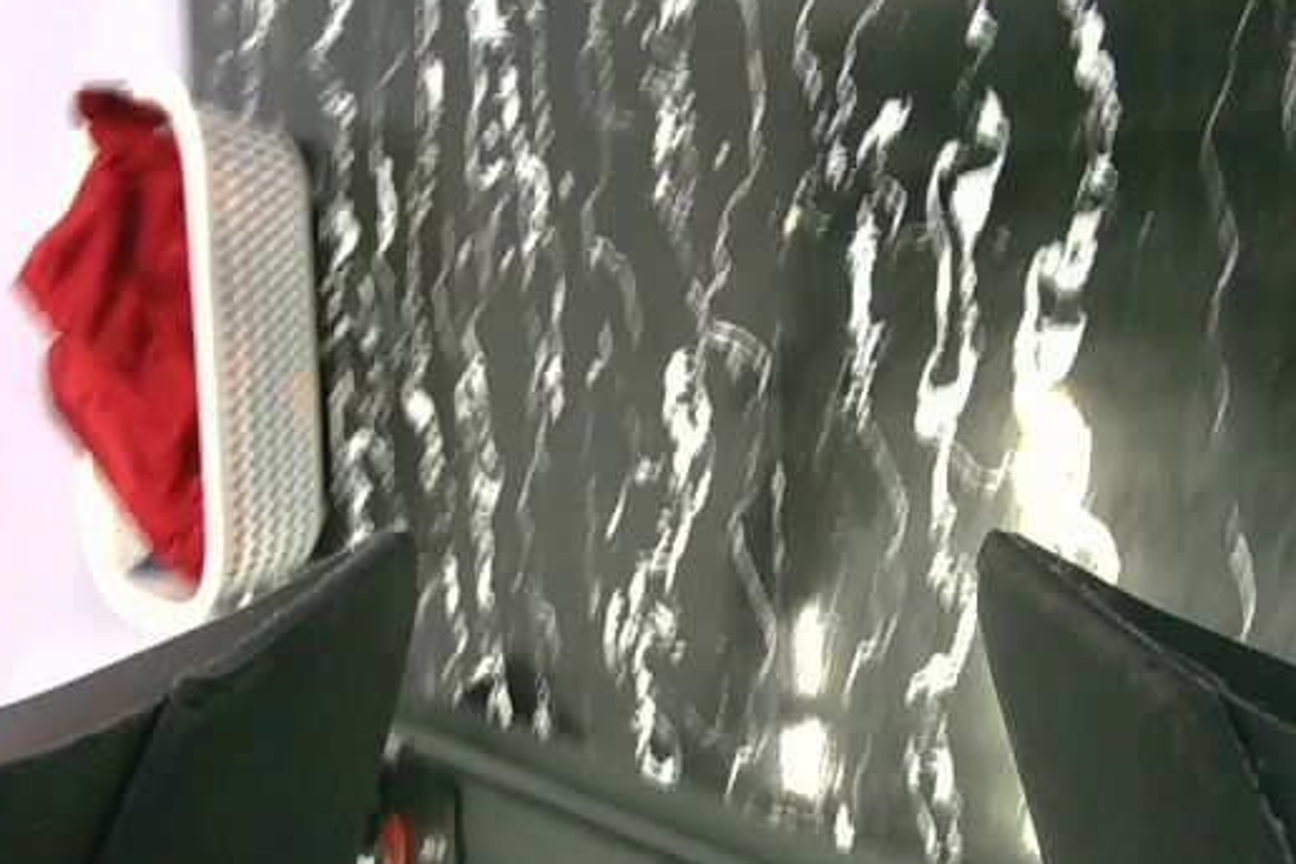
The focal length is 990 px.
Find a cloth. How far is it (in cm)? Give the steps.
Position in the image: (106, 275)
Edge pixels: (91, 91), (118, 502)
Apparent size = √((118 - 91)² + (502 - 91)²) = 412 px
Physical size ≈ 27.8 cm
Depth = focal length × physical size / apparent size = 990 × 27.8 / 412 = 66.8 cm
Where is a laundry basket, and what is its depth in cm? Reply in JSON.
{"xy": [247, 187], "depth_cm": 61.8}
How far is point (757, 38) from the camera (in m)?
0.411
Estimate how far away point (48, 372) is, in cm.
69.1
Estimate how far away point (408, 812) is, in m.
0.618
